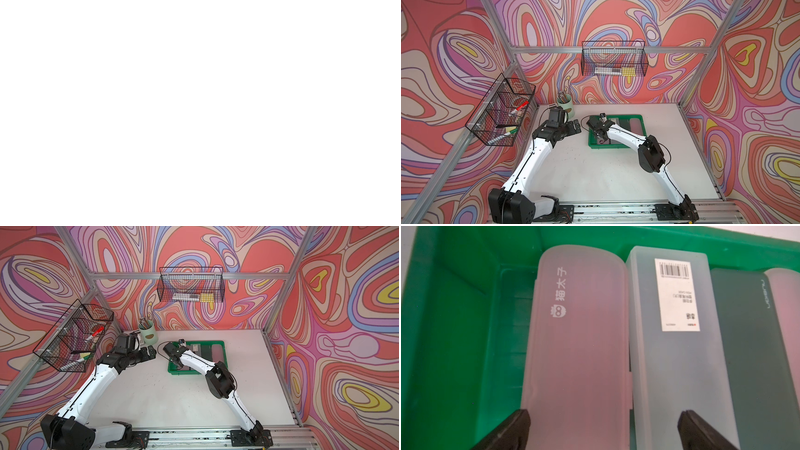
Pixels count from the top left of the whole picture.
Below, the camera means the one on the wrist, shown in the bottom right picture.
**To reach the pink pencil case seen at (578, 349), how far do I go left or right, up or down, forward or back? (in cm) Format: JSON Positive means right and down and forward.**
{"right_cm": -2.2, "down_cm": -3.0, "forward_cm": 2.8}

